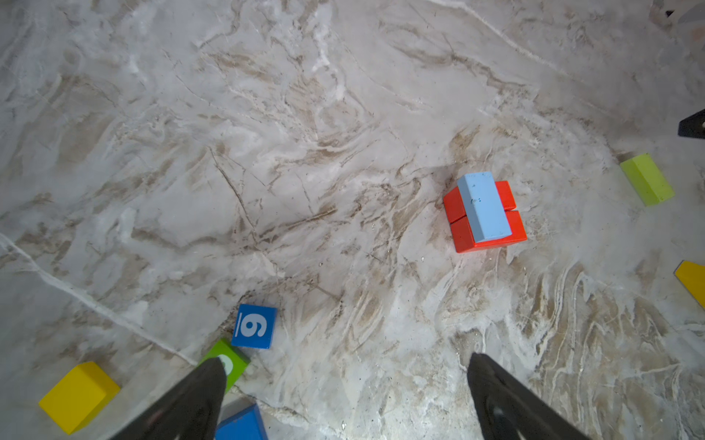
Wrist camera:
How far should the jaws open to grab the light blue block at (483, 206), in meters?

Around 0.034 m, I'd say.

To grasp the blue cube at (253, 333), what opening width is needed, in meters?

I'd put it at 0.030 m.

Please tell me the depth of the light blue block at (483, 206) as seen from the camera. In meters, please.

I'd estimate 0.228 m.

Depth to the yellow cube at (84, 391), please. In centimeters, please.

17.5 cm, roughly.

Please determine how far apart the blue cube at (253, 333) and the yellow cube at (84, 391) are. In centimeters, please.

Looks like 11.7 cm.

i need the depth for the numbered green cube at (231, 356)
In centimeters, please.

It's roughly 19.4 cm from the lens.

